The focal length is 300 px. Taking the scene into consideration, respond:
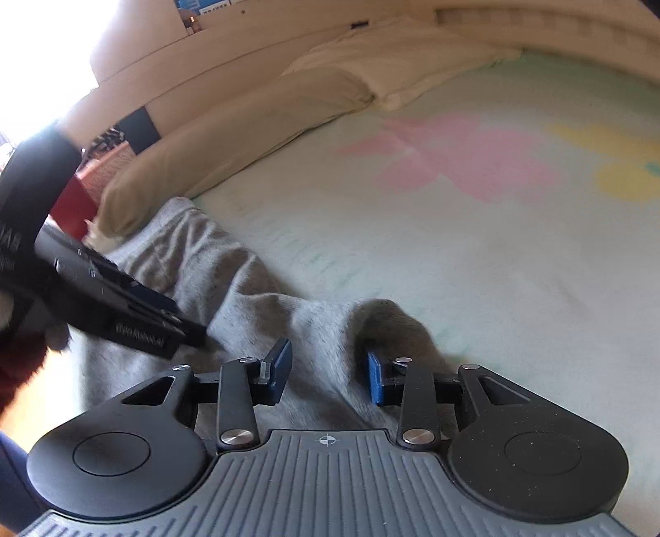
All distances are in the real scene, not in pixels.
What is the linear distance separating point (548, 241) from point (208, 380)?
283 mm

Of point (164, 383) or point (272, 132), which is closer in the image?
point (164, 383)

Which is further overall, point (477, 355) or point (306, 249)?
point (306, 249)

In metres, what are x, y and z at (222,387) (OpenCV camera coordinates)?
(-0.028, 0.029, 0.079)

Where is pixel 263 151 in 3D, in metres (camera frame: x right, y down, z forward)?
(-0.108, -0.236, 0.522)

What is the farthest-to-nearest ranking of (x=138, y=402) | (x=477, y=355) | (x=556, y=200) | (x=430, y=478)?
(x=556, y=200)
(x=477, y=355)
(x=138, y=402)
(x=430, y=478)

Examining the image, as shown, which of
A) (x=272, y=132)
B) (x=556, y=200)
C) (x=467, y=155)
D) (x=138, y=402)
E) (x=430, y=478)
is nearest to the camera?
(x=430, y=478)

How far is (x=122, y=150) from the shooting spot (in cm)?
59.8

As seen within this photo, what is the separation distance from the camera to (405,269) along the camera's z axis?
0.257 m

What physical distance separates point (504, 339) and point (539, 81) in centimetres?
70.2

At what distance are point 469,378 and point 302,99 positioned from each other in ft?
1.986

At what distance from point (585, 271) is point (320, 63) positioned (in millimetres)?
707

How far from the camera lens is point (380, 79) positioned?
56.4 centimetres

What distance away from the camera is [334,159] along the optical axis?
424 mm

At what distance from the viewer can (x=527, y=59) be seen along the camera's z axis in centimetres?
60.5

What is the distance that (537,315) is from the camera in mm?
184

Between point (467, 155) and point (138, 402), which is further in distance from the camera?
point (467, 155)

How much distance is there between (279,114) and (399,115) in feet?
0.731

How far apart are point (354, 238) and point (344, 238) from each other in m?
0.011

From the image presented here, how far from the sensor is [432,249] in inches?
10.22

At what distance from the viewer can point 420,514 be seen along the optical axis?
38 millimetres

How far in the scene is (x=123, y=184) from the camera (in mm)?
426

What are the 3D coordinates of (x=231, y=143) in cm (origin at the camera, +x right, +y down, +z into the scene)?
(-16.2, -24.6, 49.6)
